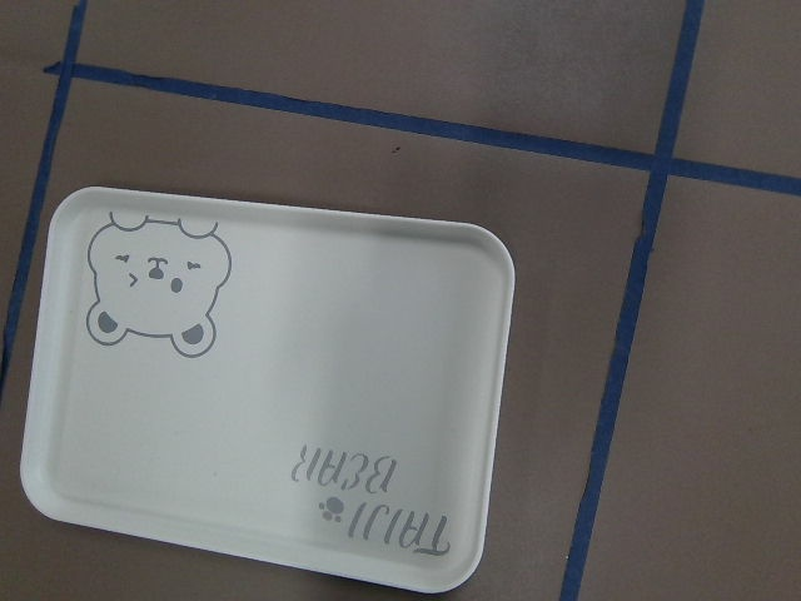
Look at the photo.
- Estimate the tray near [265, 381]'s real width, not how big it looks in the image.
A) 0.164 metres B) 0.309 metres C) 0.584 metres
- B
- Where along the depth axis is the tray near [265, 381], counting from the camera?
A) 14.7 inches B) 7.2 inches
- A
